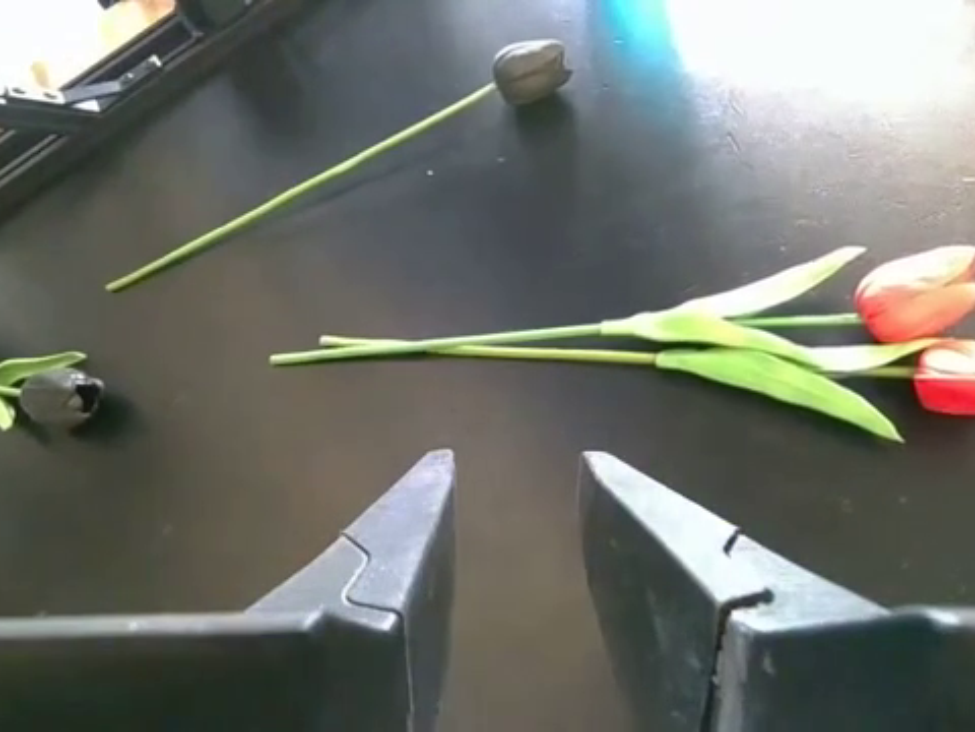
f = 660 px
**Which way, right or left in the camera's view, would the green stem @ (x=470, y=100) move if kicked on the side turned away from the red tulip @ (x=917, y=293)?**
Right

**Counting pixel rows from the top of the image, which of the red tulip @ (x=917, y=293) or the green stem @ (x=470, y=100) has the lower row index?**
The green stem

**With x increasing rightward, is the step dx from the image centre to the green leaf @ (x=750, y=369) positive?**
Yes

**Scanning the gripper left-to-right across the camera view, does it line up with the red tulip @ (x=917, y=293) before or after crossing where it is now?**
After

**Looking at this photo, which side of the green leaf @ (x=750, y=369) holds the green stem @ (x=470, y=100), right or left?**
Left

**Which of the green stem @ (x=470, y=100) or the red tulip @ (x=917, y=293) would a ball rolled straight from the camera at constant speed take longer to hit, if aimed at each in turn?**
The green stem

